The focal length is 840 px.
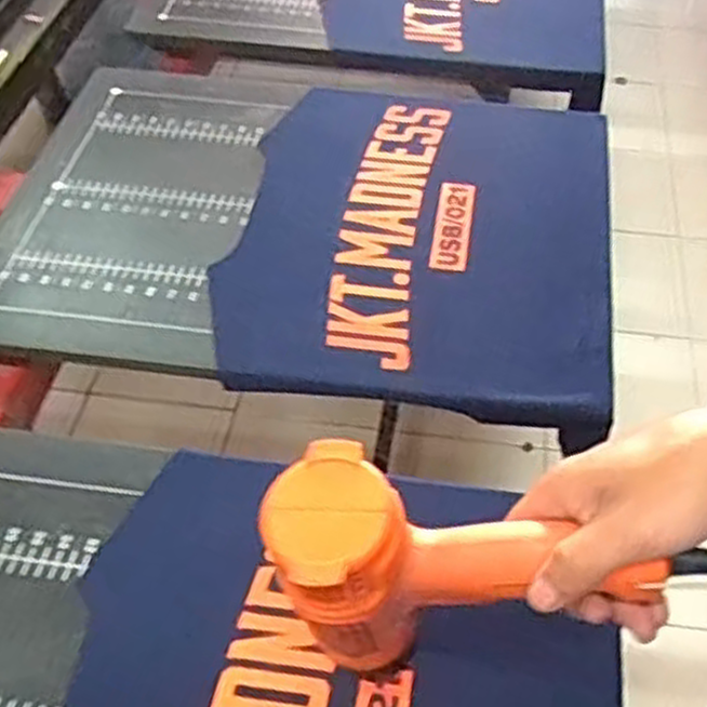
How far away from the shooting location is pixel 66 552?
65.3cm

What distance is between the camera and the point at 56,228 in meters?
0.86

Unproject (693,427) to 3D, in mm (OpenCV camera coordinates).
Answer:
(155, 33, 376)

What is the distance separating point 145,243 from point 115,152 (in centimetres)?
17.5

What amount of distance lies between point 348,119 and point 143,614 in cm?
58.0

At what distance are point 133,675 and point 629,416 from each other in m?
1.31

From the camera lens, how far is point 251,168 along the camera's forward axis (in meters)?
0.91

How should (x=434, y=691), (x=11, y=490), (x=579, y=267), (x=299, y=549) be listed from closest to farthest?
(x=299, y=549) → (x=434, y=691) → (x=11, y=490) → (x=579, y=267)

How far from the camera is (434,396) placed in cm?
71.9

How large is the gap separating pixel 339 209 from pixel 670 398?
111.7 cm

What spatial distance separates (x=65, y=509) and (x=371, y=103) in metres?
0.56

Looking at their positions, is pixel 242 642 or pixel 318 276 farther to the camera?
pixel 318 276

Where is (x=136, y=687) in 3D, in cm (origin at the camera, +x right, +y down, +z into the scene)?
(-14.0, 21.6, 59.2)

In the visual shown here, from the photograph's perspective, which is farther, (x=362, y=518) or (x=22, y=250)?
(x=22, y=250)

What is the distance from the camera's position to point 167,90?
99.6 centimetres

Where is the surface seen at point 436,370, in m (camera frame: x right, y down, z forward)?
(0.073, 0.013, 0.729)

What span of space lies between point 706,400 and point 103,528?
4.742 feet

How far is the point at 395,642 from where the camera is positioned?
1.487 ft

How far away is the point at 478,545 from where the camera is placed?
1.338 ft

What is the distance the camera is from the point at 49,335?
77.8cm

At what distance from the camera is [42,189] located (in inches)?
36.57

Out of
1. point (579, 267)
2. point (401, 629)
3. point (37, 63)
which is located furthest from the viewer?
point (37, 63)

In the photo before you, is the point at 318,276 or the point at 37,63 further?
the point at 37,63
